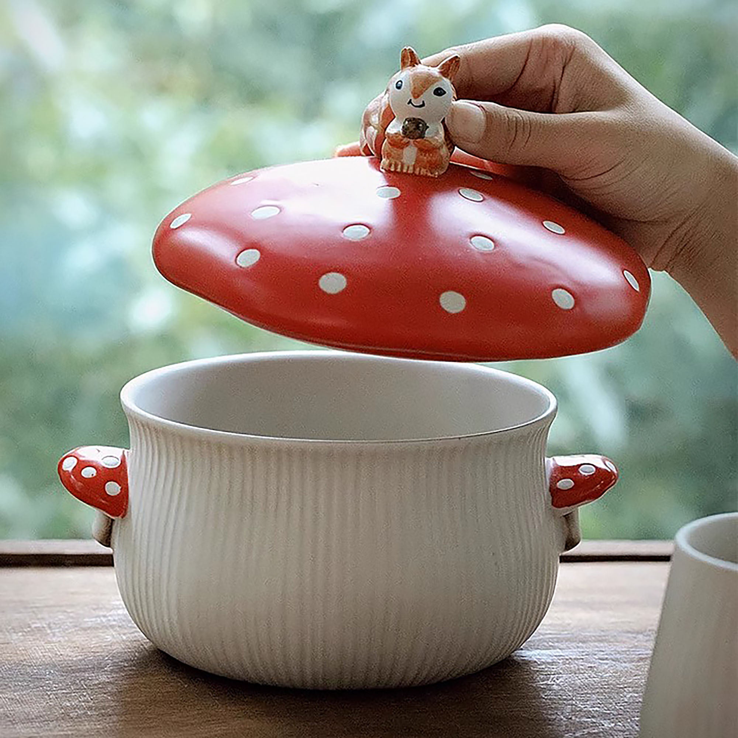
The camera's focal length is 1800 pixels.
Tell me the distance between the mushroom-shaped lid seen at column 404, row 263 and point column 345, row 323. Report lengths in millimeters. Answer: approximately 32 mm
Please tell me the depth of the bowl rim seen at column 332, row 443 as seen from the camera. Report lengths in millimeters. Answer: approximately 681 mm
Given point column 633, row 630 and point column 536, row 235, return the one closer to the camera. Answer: point column 536, row 235
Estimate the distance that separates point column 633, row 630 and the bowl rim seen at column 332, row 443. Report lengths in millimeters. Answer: approximately 198 mm
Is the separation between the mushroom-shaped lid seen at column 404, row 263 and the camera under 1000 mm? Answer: yes
